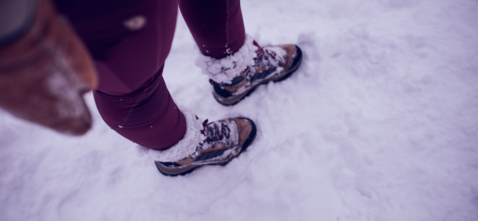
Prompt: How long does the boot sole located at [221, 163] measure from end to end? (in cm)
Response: Looks like 26.4 centimeters.

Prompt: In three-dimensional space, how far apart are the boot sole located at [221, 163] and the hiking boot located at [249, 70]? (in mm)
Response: About 260 millimeters apart.

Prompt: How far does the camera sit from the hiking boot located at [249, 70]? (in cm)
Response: It's about 63.7 centimeters away.

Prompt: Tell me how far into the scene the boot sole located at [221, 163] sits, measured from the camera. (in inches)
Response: That's 25.8 inches.

